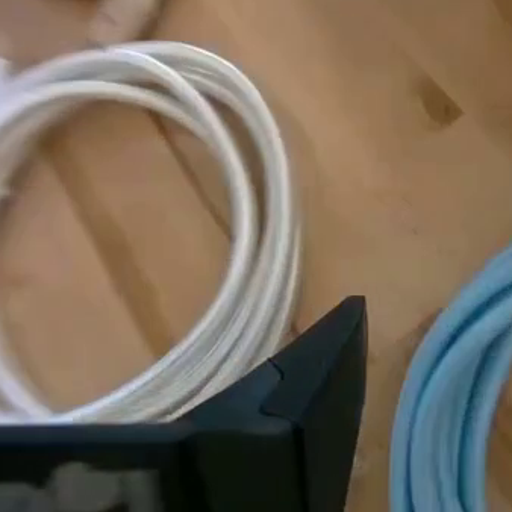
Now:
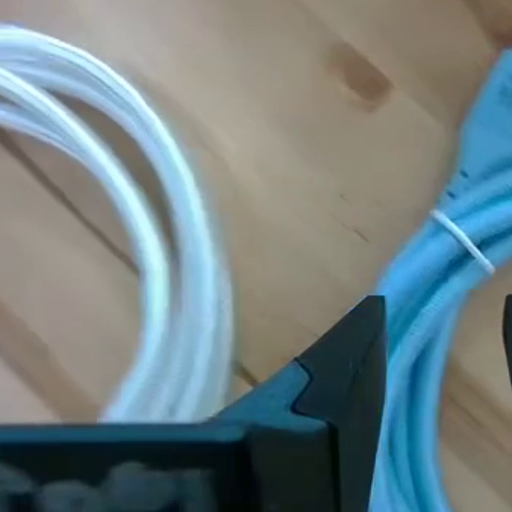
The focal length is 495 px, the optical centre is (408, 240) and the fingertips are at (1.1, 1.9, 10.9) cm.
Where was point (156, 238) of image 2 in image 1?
[249, 211]
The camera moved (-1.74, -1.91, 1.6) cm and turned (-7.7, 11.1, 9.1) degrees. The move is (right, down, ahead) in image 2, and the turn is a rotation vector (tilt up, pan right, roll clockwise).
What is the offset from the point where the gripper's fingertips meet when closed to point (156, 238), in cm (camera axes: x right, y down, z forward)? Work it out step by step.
Match in image 1: (249, 211)
Lens distortion: small
Without the rotation = (249, 211) rotated by (7.7, -11.1, -9.1) degrees = (123, 174)
Shift in y = 174 − 238 = -64 px
Pixels from centre = 174 − 240 = -66 px
Depth = (focal length × move down − pixels from centre × move ahead) / shift = (495 × (-1.91) − (-66) × 1.6) / (-64) = (-945.45 − (-105.6)) / (-64) = -839.85 / (-64) = 13.1 cm
Right of the camera = (x − centre x) × depth / focal length = (156 − 408) × 13.1 / 495 = -6.7 cm
Down from the camera = (y − centre y) × depth / focal length = (238 − 240) × 13.1 / 495 = -0.1 cm
From the fingertips = (right, down, depth) − fingertips = (-6.7, -0.1, 13.1) − (1.1, 1.9, 10.9) = (-7.8, -2.0, 2.2) cm
Between the fingers? no
